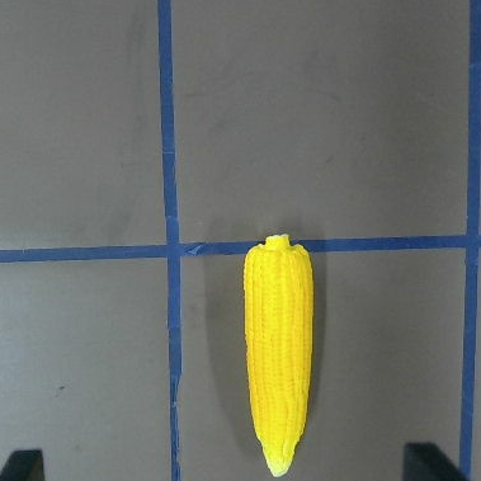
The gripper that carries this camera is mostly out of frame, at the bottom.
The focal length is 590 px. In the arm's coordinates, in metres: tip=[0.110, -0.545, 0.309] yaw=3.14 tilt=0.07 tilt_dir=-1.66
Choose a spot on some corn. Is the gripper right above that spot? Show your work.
Corn: pixel (279, 289)
Where the gripper would land: (193, 308)
Error right in the picture ≈ 0.062 m
Error up in the picture ≈ 0.018 m
Picture right, in the arm's axes = (cos(yaw), sin(yaw)) = (cos(3.14), sin(3.14)) = (-1.000, 0.002)
Picture up, in the arm's axes = (-sin(yaw), cos(yaw)) = (-0.002, -1.000)
Move = error right × picture right + error up × picture up = 0.062 × (-1.000, 0.002) + 0.018 × (-0.002, -1.000) = (-0.062, -0.018) m
New position = tip + move = (0.110, -0.545) + (-0.062, -0.018) = (0.048, -0.563) m
Distance to move = √((-0.062)² + (-0.018)²) = 0.065 m
Lined up (within 0.02 m)? 0.065 ≥ 0.02, so no
